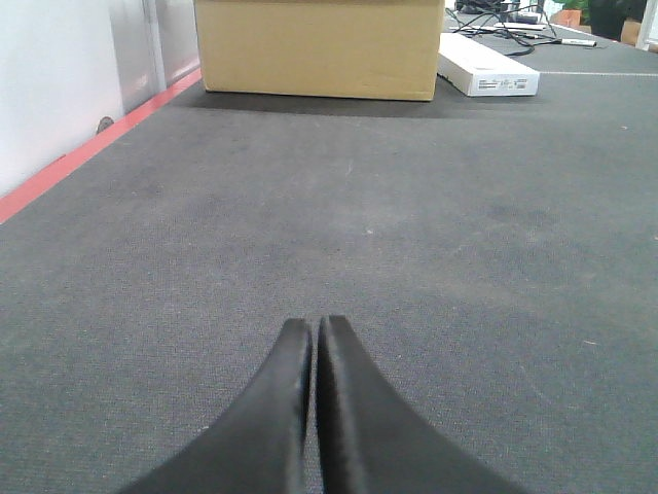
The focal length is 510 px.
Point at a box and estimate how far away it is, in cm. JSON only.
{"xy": [320, 46], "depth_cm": 96.1}
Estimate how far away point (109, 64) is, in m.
0.89
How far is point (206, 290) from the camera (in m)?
0.42
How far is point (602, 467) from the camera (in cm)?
27.6
